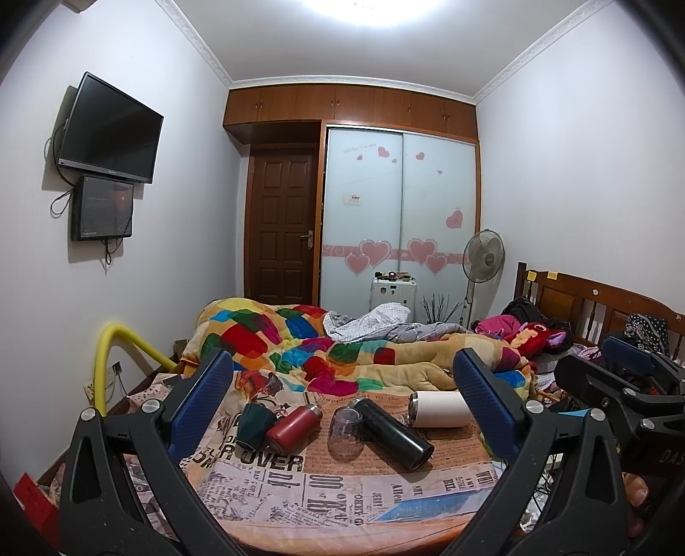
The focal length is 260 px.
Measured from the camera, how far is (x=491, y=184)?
204.6 cm

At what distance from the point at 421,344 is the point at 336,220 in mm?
1628

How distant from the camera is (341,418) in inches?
16.95

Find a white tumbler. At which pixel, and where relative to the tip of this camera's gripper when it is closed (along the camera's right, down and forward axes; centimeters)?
(439, 410), offset (19.8, 24.4, 33.4)

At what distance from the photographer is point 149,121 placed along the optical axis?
1004 mm

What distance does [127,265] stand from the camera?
44.04 inches

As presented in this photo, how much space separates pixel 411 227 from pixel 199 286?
198.3cm

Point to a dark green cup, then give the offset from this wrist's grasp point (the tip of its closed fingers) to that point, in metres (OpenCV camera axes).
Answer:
[252, 423], offset (-0.173, 0.249, 0.295)

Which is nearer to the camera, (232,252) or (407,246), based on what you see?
(407,246)

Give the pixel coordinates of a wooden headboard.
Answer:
(600, 303)

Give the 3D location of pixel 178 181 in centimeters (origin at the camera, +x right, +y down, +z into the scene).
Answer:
(-122.9, -69.9, 159.5)

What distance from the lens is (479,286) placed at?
7.566 ft

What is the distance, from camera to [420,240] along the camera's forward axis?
92.30 inches

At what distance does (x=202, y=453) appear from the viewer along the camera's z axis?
1.240ft

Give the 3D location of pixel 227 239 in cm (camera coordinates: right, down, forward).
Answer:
(-127.2, -39.4, 267.9)

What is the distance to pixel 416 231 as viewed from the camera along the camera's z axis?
233.3cm

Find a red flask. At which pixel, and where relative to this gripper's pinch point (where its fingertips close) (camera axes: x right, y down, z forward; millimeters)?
[294,427], offset (-93, 256, 308)

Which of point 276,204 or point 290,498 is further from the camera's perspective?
point 276,204

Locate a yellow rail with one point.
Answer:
(102, 356)

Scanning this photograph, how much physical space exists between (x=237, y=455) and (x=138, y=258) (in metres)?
1.40

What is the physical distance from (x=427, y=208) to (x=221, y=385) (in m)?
2.45

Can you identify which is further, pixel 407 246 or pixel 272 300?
pixel 272 300

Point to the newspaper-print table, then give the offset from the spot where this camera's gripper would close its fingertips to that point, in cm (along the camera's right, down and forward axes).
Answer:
[333,491], offset (-1.7, 33.0, 20.4)
